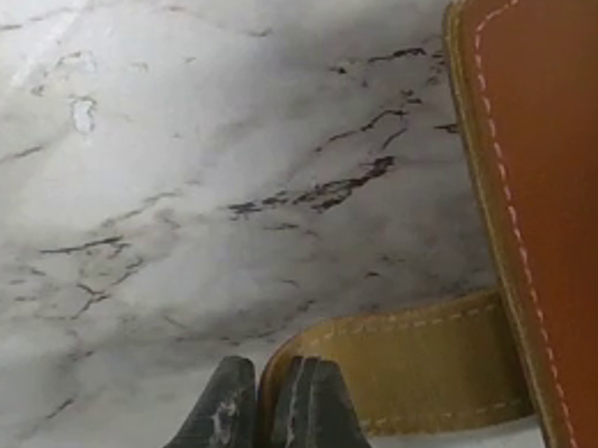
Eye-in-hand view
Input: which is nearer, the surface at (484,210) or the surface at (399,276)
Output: the surface at (484,210)
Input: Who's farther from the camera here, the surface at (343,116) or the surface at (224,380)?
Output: the surface at (343,116)
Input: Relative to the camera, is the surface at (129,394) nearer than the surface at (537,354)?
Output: no
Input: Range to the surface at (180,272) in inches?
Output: about 7.0 inches
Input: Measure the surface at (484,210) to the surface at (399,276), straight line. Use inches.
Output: about 2.4 inches
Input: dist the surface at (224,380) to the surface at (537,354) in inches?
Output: about 1.6 inches
